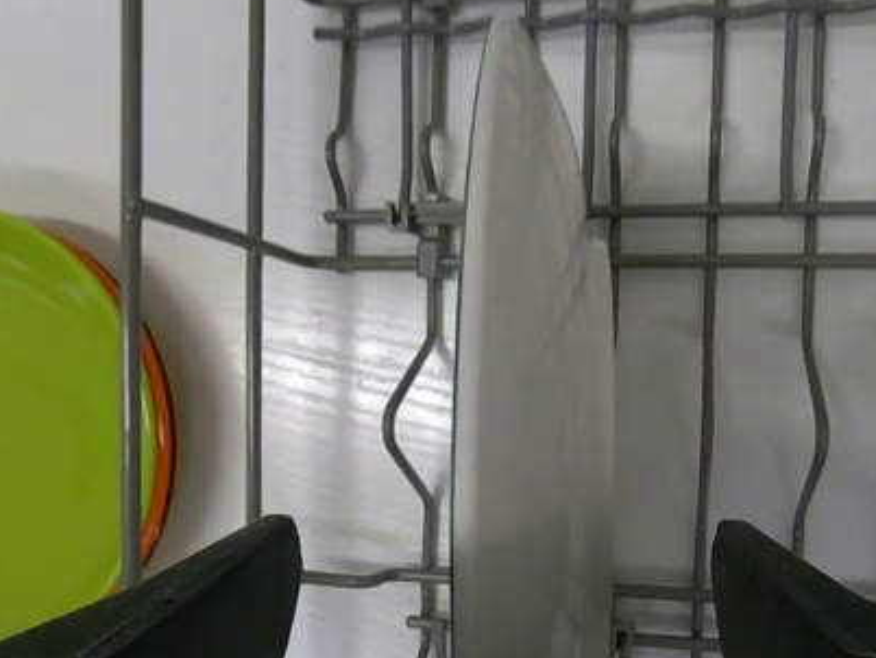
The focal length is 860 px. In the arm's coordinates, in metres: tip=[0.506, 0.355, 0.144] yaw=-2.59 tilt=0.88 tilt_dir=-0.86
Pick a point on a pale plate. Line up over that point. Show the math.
Pale plate: pixel (532, 386)
Where the gripper would land: (594, 487)
Error right in the picture ≈ 0.012 m (as if seen from straight overhead; perspective puts the point's pixel left of the landing spot)
Error up in the picture ≈ 0.025 m
Picture right, in the arm's axes = (cos(yaw), sin(yaw)) = (cos(-2.59), sin(-2.59)) = (-0.852, -0.524)
Picture up, in the arm's axes = (-sin(yaw), cos(yaw)) = (0.524, -0.852)
Move = error right × picture right + error up × picture up = 0.012 × (-0.852, -0.524) + 0.025 × (0.524, -0.852) = (0.003, -0.028) m
Goal = tip + move = (0.506, 0.355) + (0.003, -0.028) = (0.509, 0.327) m
Length of the move = √(0.003² + (-0.028)²) = 0.028 m
Lined up already (within 0.02 m)? 0.028 ≥ 0.02, so no
